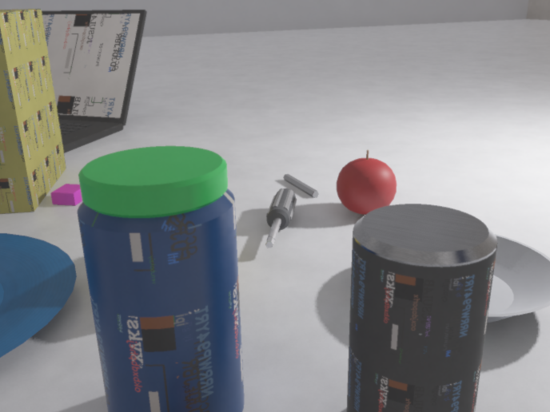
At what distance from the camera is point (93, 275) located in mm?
261

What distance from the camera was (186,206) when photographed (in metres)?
0.25

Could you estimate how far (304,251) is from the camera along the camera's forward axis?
51.9 cm

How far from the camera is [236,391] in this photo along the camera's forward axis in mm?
300

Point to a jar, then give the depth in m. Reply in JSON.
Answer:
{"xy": [164, 291], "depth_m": 0.252}

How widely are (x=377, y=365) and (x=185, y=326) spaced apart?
92 mm

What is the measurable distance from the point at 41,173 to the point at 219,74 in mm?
1065

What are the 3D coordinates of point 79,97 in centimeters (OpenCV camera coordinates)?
(-36.4, -20.3, 103.8)

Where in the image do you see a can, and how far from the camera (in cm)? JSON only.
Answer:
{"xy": [417, 323], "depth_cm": 24.6}

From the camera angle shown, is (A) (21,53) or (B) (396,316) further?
(A) (21,53)

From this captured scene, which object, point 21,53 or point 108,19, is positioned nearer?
point 21,53

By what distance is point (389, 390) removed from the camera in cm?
26.4

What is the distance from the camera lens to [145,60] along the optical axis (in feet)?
6.80

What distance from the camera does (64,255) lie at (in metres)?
0.49

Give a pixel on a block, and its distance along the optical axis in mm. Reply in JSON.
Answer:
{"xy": [66, 195], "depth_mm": 640}

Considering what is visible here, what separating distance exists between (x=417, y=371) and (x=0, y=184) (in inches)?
20.53

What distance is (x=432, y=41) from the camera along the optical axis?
2.59 meters

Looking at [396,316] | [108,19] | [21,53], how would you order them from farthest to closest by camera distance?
[108,19], [21,53], [396,316]

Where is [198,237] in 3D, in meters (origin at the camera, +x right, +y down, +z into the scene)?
(-0.034, 0.014, 0.250)

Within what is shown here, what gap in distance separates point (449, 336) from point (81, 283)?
0.33m
